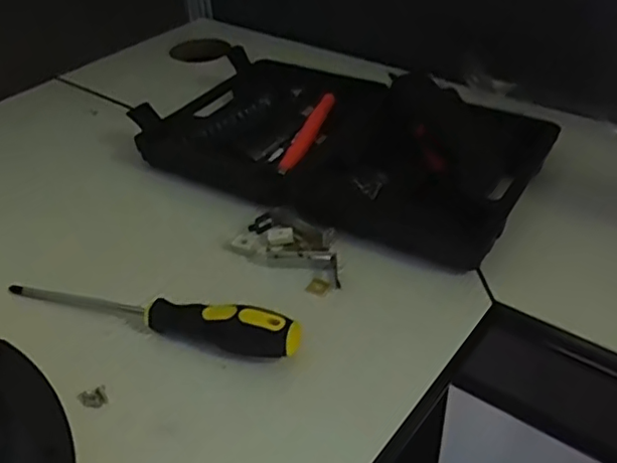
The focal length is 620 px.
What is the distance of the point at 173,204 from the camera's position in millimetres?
543

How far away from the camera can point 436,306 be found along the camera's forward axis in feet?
1.44

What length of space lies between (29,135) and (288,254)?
0.38m

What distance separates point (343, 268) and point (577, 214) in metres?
0.25

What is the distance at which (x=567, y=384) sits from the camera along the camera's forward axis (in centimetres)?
44.4

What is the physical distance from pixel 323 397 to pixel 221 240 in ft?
0.51

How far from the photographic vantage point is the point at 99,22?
88.5cm

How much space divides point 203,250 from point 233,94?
24.8 centimetres

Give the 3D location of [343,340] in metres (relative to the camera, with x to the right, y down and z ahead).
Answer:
(0.024, 0.074, 0.421)

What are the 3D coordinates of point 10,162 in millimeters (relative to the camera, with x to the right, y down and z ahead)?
(-306, -71, 636)

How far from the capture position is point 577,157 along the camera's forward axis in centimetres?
55.9

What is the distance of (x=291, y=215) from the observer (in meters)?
0.50

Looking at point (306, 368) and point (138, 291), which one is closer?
point (306, 368)

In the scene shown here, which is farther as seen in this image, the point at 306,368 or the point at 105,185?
the point at 105,185

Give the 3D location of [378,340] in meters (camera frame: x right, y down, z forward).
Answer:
(0.048, 0.075, 0.424)

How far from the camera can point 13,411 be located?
28.4 cm

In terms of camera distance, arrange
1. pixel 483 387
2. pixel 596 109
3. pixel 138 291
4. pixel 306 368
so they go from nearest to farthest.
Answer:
pixel 306 368 < pixel 138 291 < pixel 483 387 < pixel 596 109

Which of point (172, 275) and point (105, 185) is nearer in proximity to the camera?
point (172, 275)

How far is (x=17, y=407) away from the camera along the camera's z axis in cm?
28.6

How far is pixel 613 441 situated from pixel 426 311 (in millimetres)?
181

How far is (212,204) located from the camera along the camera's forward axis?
534 mm

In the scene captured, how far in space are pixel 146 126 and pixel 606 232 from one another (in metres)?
0.44

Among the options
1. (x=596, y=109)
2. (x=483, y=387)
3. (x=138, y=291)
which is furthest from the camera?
(x=596, y=109)
